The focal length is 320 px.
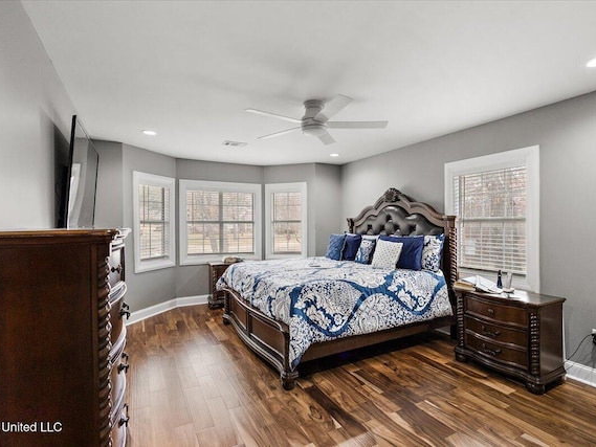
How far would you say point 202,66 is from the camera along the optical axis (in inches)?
90.0

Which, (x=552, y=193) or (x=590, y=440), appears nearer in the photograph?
(x=590, y=440)

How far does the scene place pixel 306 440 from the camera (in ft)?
6.89

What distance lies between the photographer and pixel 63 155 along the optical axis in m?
2.54

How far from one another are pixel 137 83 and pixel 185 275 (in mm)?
3669

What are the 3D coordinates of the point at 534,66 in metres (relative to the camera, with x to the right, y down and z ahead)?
(1.73, -1.15, 2.31)

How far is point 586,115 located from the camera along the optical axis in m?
2.80

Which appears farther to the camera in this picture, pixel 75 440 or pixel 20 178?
pixel 20 178

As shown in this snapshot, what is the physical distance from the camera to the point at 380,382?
9.29ft

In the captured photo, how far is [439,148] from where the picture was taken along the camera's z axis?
4.20m

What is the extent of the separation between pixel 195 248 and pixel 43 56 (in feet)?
13.0

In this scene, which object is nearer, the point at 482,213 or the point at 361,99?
the point at 361,99

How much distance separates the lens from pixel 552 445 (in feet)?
6.52

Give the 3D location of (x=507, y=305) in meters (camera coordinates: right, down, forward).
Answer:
(1.85, 0.72, 2.80)

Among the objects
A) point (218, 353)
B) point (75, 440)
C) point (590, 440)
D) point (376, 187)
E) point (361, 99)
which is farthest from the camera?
point (376, 187)

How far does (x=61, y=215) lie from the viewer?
235 centimetres

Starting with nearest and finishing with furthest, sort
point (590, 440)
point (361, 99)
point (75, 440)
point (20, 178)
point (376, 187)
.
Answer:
point (75, 440) < point (20, 178) < point (590, 440) < point (361, 99) < point (376, 187)

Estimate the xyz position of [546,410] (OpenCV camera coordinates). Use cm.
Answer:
(185, 140, 235)

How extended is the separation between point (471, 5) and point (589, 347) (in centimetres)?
302

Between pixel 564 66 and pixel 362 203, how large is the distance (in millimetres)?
3456

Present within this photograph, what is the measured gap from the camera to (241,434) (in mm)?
2167

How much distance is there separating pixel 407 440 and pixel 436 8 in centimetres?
256

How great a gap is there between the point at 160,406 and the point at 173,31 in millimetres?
2632
